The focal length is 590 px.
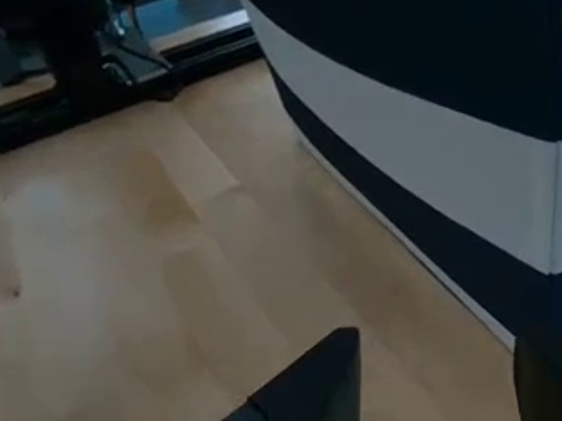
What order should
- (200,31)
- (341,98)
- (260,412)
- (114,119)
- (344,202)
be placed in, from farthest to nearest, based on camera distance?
(200,31) → (114,119) → (344,202) → (341,98) → (260,412)

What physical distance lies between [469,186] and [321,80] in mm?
127

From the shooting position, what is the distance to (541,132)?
17.2cm

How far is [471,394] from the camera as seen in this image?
0.911 feet

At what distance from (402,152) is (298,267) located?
138 millimetres

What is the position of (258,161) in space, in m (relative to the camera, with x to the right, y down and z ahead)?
(-0.016, -0.041, 0.514)

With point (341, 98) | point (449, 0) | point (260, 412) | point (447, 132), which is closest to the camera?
point (260, 412)

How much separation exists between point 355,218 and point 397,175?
0.116m

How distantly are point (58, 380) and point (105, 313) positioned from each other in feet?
0.172

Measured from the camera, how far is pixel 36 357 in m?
0.382

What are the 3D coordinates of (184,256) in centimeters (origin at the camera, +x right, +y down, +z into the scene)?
(-6.5, 3.3, 42.9)

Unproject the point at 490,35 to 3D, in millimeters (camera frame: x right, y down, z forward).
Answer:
(62, -52, 169)

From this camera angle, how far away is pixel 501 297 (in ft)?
0.865

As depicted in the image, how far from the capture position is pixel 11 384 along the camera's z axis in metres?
0.369

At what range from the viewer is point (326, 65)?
0.310 meters

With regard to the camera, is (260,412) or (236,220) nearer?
(260,412)

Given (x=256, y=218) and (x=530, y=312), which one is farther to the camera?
(x=256, y=218)

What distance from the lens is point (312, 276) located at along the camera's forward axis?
1.248 ft

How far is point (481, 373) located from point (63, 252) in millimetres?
321

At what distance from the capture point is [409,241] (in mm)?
358

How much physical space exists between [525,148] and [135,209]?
365 millimetres

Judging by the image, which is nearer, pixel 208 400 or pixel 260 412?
pixel 260 412

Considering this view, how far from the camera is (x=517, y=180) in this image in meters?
0.196
